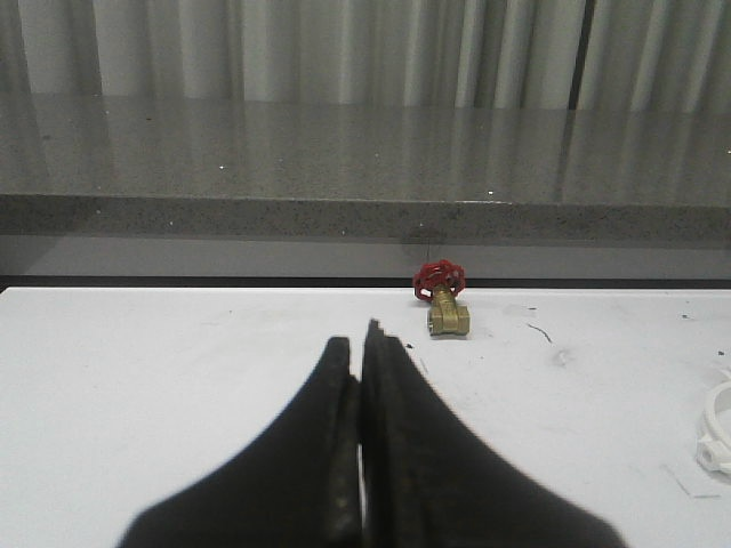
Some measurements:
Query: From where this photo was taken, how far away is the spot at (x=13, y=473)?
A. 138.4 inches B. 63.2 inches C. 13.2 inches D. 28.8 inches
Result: C
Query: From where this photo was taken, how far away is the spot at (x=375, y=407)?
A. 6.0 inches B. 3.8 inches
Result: B
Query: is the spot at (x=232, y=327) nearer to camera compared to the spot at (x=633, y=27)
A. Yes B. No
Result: A
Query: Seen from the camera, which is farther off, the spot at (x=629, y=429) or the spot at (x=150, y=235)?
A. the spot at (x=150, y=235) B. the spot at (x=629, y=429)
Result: A
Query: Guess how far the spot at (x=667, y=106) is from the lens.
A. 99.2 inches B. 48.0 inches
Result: B
